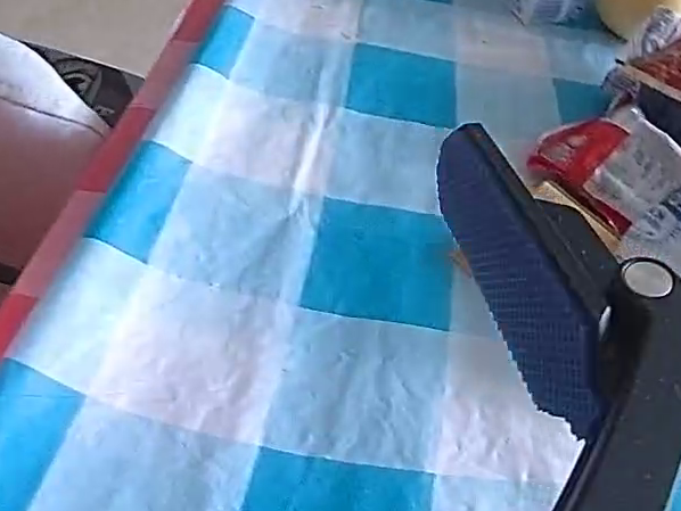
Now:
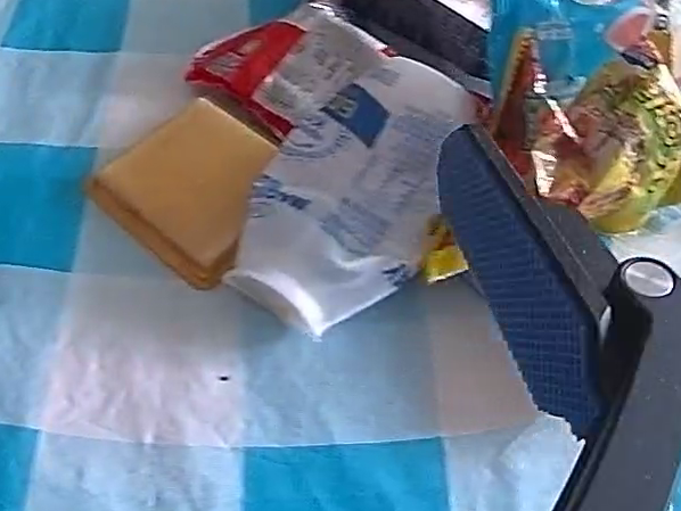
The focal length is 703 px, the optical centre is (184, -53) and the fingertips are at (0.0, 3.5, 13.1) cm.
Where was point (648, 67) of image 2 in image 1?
out of view
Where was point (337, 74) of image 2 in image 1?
[651, 173]
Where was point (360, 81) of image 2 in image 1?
out of view
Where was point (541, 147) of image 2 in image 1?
out of view
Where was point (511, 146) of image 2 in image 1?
out of view
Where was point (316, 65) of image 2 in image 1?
[634, 163]
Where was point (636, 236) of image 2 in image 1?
out of view
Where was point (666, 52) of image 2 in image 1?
out of view
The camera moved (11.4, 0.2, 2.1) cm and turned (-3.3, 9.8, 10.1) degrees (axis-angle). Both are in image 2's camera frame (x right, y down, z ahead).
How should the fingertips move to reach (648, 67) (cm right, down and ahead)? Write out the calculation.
Match in image 1: out of view, so can't triangulate
Depth ≈ 18.6 cm
Right of the camera ≈ 14.8 cm
Down from the camera ≈ 3.8 cm
Offset = (right, down, depth) - fingertips = (14.8, 3.8, 18.6) - (0.0, 3.5, 13.1) = (14.8, 0.3, 5.5) cm
Between the fingers? no
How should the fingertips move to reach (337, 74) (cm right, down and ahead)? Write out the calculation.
Match in image 1: (651, 173)
Lens distortion: too large to triangulate
Depth ≈ 25.9 cm
Right of the camera ≈ 5.8 cm
Down from the camera ≈ 4.8 cm
Offset = (right, down, depth) - fingertips = (5.8, 4.8, 25.9) - (0.0, 3.5, 13.1) = (5.8, 1.3, 12.8) cm
Between the fingers? no
